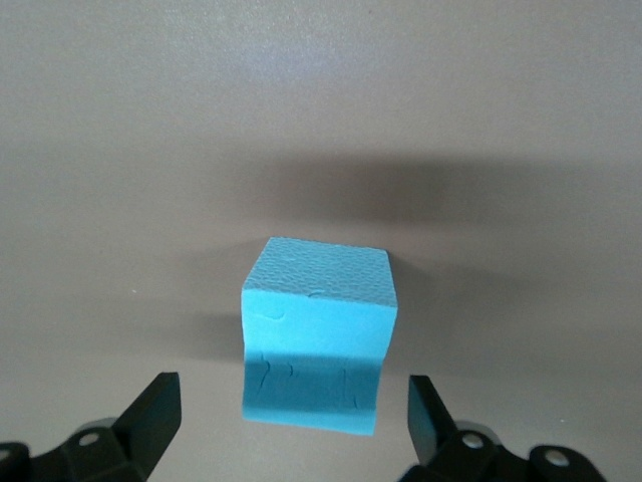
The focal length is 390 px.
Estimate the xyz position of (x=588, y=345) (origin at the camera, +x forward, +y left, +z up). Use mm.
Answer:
(215, -148, -58)

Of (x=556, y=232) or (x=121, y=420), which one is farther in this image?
(x=556, y=232)

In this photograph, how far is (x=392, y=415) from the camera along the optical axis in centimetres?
24.1

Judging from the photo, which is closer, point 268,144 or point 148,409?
point 148,409

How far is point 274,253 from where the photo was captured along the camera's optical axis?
0.186 m

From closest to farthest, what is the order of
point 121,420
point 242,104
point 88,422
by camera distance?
point 121,420, point 242,104, point 88,422

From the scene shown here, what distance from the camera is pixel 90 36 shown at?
177mm

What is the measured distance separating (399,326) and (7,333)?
23.9 cm

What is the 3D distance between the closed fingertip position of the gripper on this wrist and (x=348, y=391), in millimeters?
22

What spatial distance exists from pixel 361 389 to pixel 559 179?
0.136 metres

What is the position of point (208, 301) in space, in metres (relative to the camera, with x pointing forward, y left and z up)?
(0.221, 0.066, -0.034)

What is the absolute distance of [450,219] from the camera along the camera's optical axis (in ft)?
0.643

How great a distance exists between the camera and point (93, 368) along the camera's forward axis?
0.243 meters

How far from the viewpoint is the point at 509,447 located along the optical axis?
243 mm

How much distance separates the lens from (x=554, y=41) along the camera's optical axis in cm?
16.7

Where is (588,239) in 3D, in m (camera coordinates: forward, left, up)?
(0.195, -0.134, 0.002)

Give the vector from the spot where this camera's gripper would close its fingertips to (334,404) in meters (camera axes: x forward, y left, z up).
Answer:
(0.003, -0.016, -0.010)

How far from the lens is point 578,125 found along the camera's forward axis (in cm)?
17.7

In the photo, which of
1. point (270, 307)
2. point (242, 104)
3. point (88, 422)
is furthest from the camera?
point (88, 422)

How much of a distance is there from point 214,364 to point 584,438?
23.2 cm

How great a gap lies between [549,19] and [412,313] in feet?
0.497

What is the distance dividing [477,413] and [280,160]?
0.190 metres

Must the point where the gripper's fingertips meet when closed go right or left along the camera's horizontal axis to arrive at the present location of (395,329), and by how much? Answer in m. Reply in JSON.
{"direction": "right", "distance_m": 0.052}

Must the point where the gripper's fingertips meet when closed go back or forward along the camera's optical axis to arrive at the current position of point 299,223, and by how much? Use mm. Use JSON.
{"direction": "forward", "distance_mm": 38}

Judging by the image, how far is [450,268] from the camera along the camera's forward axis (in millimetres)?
205

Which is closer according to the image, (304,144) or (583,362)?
(304,144)

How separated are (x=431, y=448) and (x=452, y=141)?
0.132 meters
